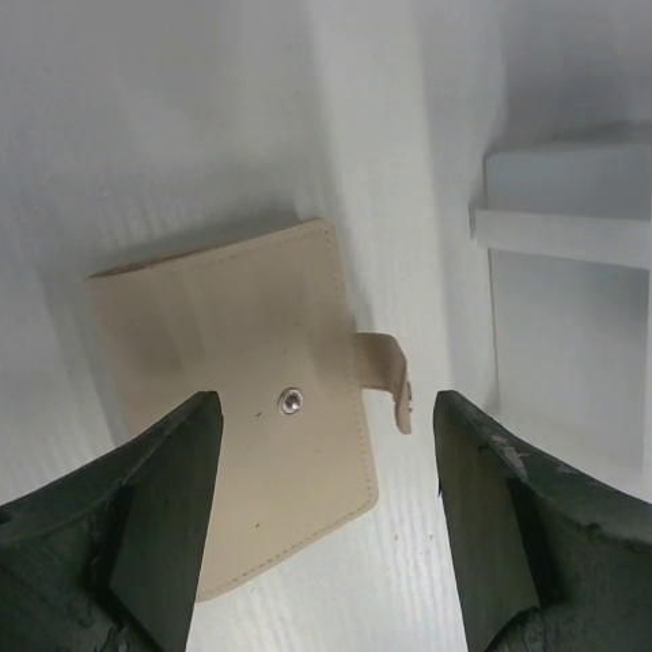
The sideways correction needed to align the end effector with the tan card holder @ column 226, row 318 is 0.029 m left.
